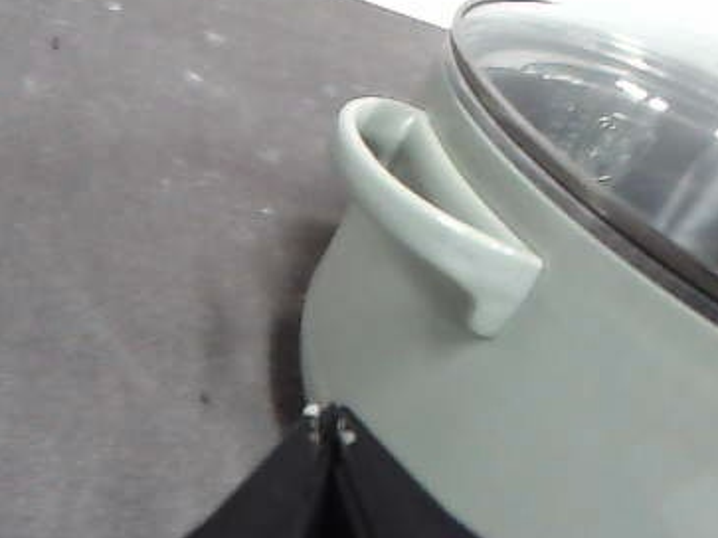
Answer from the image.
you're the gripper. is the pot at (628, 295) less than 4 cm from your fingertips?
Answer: No
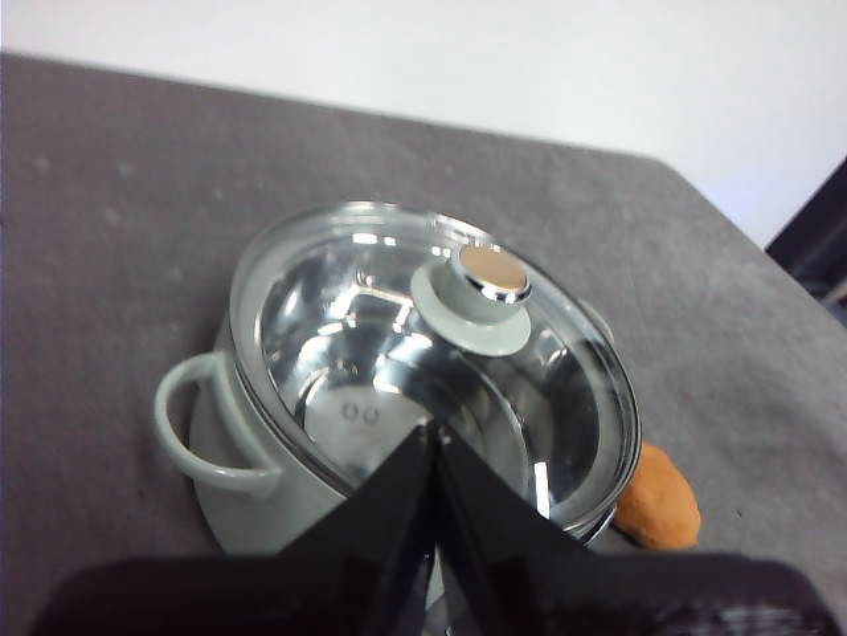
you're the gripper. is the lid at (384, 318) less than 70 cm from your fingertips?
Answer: Yes
